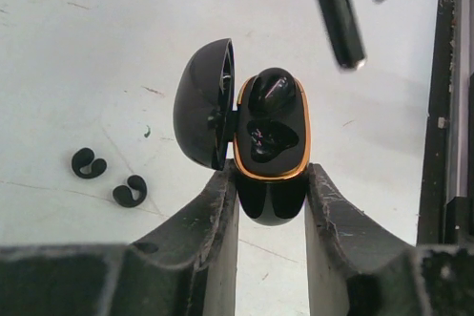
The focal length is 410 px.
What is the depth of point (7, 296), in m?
0.031
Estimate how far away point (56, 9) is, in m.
0.427
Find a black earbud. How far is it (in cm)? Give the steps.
Pixel: (85, 159)
Opposite edges: (75, 153), (98, 176)
Size in the image = √((98 − 75)² + (176 − 153)²) = 33 px
Physical size ≈ 2.6 cm
Distance = focal length × physical size ÷ size in the image = 410 × 2.6 ÷ 33 = 32.3 cm
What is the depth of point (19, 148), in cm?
33.6
